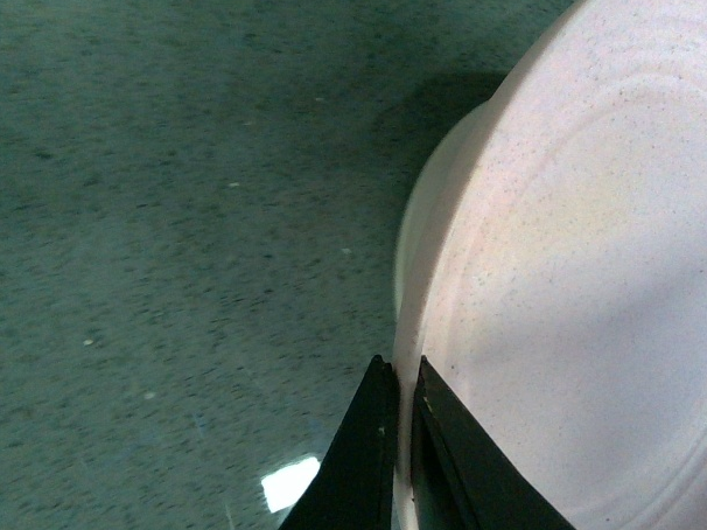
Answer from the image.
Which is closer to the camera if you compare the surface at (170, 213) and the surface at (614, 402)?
surface at (614, 402)
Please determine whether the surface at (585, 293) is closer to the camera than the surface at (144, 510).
Yes
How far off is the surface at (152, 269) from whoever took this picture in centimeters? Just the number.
20.8
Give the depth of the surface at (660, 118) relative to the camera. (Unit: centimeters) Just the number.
13.7
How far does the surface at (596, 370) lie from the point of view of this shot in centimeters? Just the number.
14.2
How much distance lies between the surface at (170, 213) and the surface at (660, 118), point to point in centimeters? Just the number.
19.1
